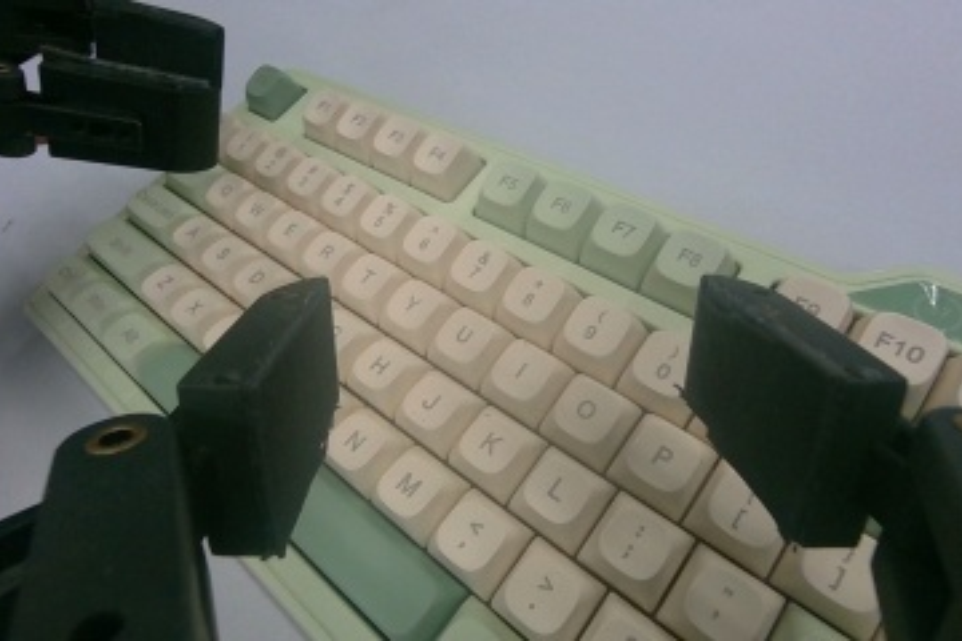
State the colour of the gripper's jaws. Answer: The gripper's jaws are black.
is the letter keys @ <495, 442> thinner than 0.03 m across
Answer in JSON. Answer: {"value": true}
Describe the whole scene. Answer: A keyboard with cream and green keycaps in a light green case lies at an angle on a plain, pale surface. Two dark gripper jaws reach in over it from the left and right, and another dark mechanical part is visible in the upper left corner.
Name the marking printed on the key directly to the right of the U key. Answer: The letter I
